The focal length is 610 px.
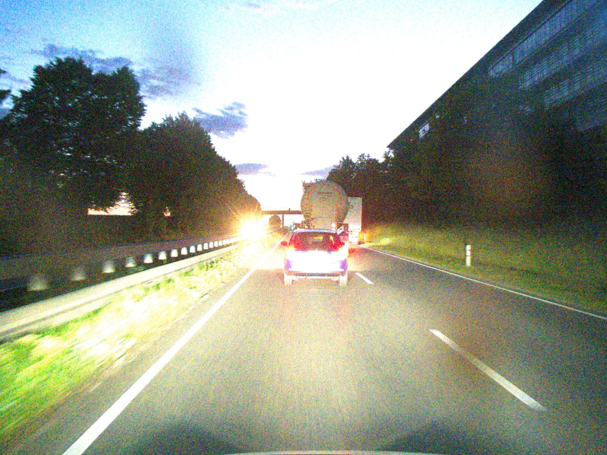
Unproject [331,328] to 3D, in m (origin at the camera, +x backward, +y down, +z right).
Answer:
(-9.29, 1.46, 0.42)

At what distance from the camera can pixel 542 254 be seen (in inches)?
888

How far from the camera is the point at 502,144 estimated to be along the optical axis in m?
46.7

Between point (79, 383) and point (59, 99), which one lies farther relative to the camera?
point (59, 99)

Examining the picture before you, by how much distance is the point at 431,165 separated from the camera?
178 ft

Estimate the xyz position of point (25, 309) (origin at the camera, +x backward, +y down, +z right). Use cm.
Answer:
(-579, 74, -262)

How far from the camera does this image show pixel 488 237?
29.6 metres

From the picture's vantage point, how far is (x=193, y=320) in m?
9.91

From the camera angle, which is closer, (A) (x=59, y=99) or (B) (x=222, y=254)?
(B) (x=222, y=254)

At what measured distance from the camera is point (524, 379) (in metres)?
6.27

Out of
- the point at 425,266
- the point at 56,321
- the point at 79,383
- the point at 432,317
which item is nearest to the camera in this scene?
the point at 79,383

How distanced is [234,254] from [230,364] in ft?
50.1

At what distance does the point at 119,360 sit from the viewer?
21.7 ft

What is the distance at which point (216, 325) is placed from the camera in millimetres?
9486

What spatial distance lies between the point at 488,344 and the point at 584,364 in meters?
1.38

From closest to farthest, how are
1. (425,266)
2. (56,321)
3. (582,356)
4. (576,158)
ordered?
1. (56,321)
2. (582,356)
3. (425,266)
4. (576,158)

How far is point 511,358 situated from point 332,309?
4518 mm

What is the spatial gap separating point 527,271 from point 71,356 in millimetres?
17660

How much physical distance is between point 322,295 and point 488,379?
295 inches

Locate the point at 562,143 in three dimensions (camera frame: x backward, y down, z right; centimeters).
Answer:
(-4122, -541, 1751)

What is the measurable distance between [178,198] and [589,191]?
50015mm

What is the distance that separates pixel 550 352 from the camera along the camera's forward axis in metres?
7.79

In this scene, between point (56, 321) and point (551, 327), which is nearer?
point (56, 321)
